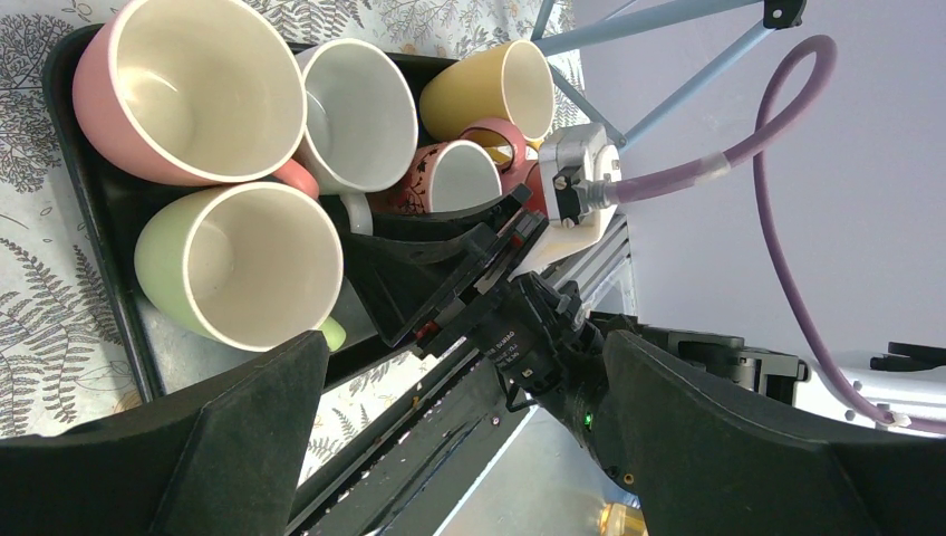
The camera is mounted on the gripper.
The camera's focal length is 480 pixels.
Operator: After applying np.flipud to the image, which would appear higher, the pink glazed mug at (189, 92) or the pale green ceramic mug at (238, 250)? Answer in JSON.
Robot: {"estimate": "the pale green ceramic mug"}
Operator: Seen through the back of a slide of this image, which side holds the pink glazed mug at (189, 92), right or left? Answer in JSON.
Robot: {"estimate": "right"}
